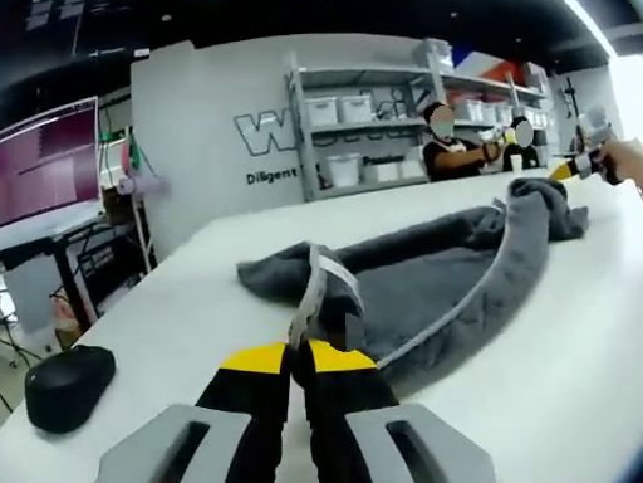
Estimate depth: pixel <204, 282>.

Approx. 0.35 m

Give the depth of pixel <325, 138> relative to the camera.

Approx. 2.75 m

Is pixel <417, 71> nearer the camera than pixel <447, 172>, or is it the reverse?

Pixel <447, 172>

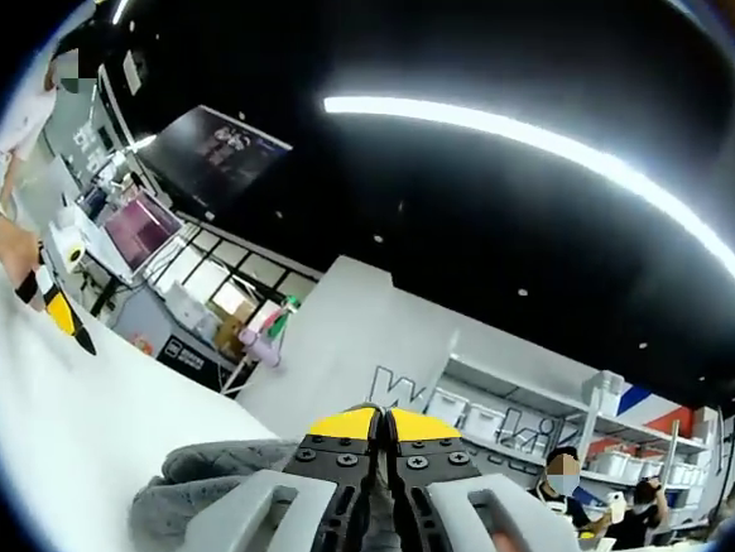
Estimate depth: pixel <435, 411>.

Approx. 1.80 m

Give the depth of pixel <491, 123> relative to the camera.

Approx. 1.27 m

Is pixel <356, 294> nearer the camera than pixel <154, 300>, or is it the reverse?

Pixel <154, 300>

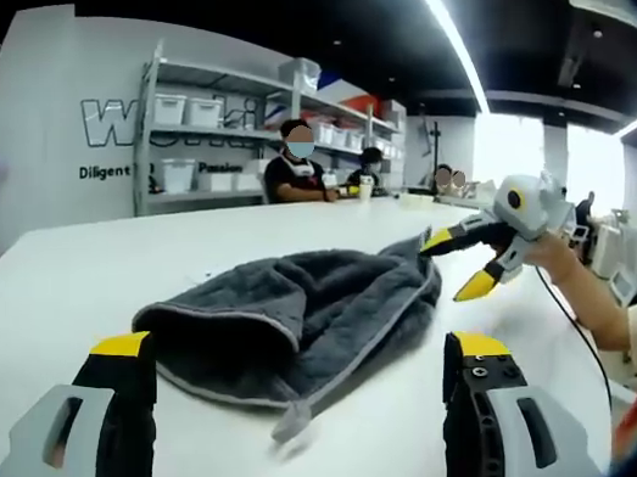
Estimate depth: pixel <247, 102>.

Approx. 2.69 m

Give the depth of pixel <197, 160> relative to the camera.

Approx. 2.42 m

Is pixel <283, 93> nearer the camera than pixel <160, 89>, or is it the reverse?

Pixel <160, 89>

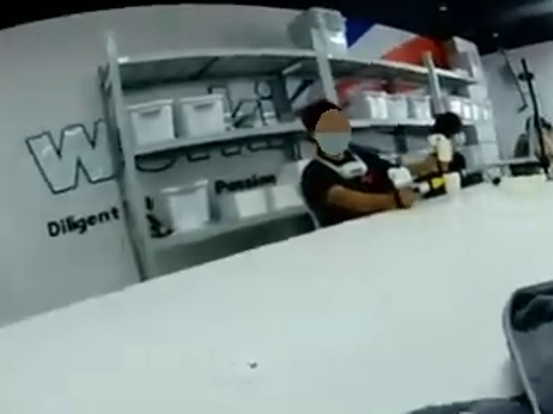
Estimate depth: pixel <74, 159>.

Approx. 2.26 m

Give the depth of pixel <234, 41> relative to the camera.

Approx. 2.95 m

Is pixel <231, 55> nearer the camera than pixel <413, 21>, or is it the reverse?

Pixel <231, 55>

